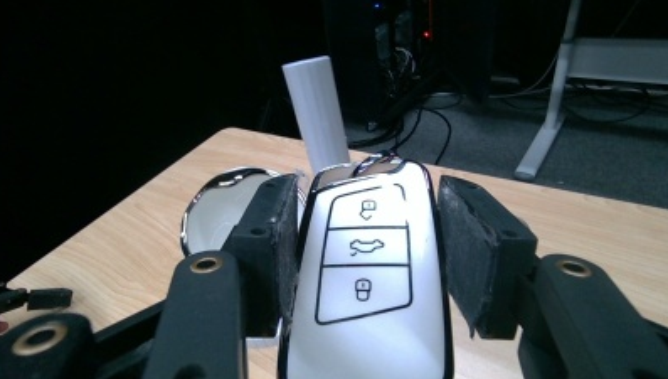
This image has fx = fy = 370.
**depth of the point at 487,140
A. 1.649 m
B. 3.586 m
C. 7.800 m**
A.

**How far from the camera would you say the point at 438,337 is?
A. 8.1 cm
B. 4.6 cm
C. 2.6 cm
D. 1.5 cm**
A.

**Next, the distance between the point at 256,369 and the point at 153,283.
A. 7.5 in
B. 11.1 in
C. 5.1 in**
A.

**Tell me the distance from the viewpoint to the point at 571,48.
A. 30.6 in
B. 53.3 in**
B.

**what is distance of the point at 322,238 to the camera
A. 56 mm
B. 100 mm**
B.

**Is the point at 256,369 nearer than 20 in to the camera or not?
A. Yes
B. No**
A.

